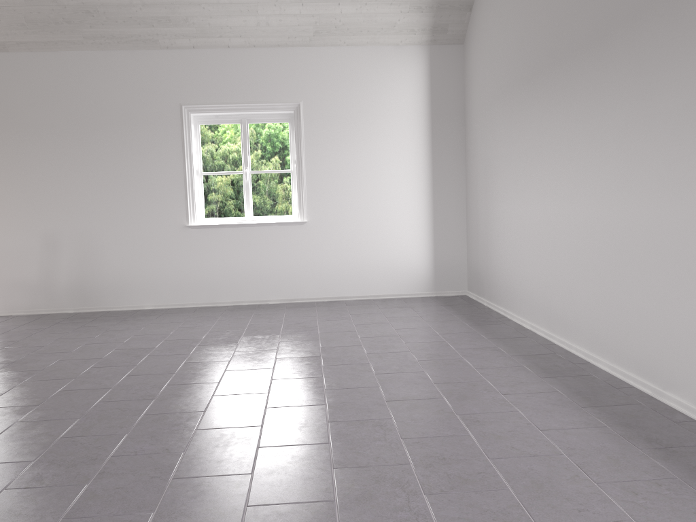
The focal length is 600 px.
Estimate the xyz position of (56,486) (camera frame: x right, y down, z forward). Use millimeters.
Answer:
(-1085, 838, 2241)

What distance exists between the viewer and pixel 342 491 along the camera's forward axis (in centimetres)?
212

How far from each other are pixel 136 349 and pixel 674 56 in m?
3.84

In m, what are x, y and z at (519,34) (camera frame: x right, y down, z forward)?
(1.33, -1.76, 4.67)

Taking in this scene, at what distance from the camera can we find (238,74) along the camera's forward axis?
6158mm

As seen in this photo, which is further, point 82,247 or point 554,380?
point 82,247

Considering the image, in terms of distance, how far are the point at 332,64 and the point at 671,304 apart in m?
4.37

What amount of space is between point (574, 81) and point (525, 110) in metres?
0.85

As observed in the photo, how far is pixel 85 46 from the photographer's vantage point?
19.6 feet

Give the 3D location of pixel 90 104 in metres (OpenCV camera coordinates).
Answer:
(-2.60, -1.58, 6.08)

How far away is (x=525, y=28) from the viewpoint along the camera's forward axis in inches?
179

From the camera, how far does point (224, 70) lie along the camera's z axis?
20.2 ft

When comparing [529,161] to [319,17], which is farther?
[319,17]

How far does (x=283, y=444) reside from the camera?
8.40ft

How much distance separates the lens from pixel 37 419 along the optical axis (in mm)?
2979

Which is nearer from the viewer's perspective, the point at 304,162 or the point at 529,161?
the point at 529,161

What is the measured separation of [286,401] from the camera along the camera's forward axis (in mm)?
3129

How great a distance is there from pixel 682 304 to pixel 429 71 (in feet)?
13.7

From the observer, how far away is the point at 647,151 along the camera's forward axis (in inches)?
118

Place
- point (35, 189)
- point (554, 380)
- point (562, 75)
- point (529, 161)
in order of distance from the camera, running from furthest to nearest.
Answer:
point (35, 189), point (529, 161), point (562, 75), point (554, 380)

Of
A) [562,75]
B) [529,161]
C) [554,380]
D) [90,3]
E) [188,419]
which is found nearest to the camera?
[188,419]

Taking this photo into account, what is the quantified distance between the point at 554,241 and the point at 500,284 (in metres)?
1.27

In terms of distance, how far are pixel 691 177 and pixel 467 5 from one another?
3.86 meters
